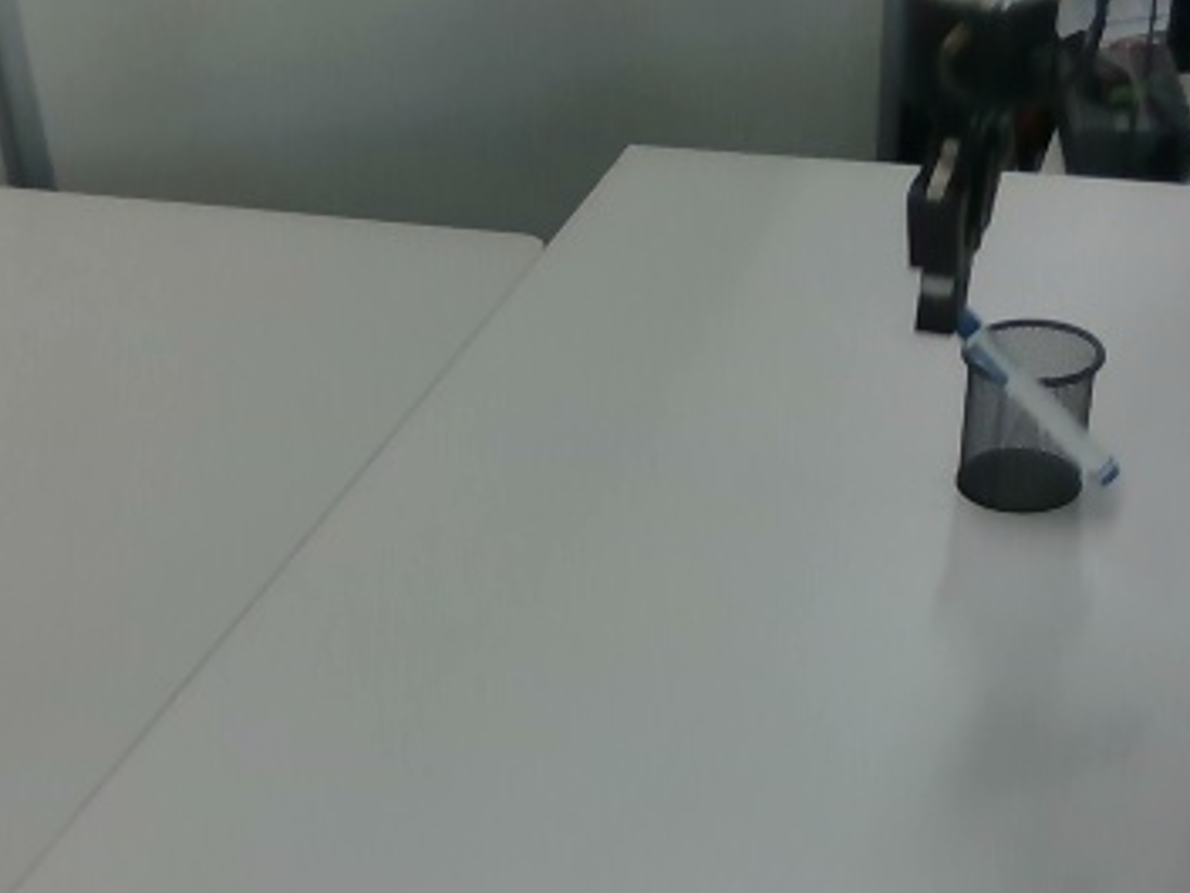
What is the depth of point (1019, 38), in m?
1.007
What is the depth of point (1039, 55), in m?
1.019
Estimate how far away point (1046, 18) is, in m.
1.009
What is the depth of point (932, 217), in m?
1.039
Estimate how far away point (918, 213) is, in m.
1.040
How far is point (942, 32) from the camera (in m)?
1.011
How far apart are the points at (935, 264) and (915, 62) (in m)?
0.103
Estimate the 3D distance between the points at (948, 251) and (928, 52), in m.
0.099
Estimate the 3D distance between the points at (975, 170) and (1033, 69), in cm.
5.8
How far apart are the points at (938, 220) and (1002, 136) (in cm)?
7.2
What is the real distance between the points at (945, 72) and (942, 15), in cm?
2.7
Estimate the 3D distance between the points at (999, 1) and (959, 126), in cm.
6.2
